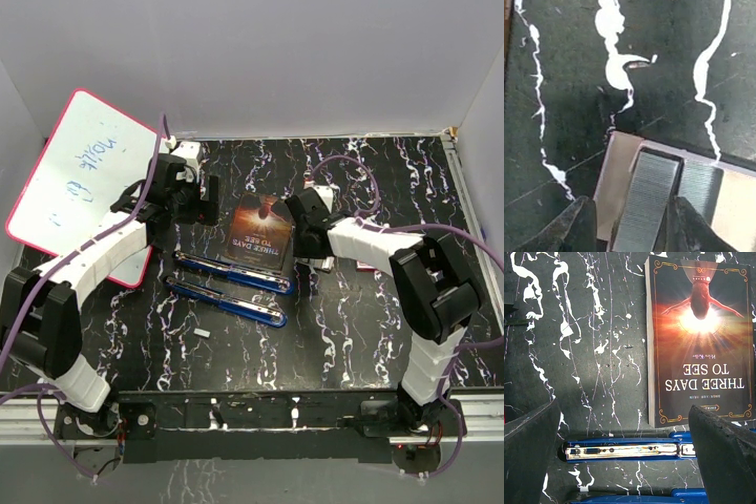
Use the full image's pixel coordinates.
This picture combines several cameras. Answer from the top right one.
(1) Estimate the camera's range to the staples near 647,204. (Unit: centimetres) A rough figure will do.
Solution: 16 cm
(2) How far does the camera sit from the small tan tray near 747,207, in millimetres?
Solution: 155 mm
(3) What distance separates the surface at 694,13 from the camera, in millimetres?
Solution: 146 mm
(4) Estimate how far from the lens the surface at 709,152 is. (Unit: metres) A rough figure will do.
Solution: 0.16 m
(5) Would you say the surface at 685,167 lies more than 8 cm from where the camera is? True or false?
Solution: true
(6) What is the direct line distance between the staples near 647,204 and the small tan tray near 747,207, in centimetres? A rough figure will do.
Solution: 3 cm
